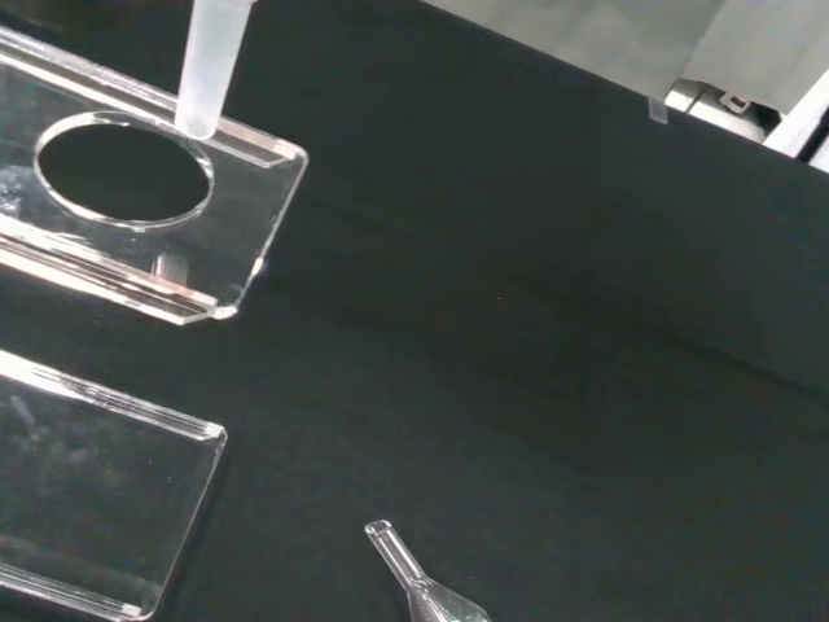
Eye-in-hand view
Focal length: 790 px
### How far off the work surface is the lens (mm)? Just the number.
340

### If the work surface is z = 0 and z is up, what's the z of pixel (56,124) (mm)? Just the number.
185

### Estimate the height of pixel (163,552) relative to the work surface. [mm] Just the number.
0

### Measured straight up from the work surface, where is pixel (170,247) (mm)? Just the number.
186

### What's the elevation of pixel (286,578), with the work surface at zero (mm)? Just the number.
0

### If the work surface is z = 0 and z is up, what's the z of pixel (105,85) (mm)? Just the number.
185

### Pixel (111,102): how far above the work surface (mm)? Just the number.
185

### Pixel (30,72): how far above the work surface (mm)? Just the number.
186

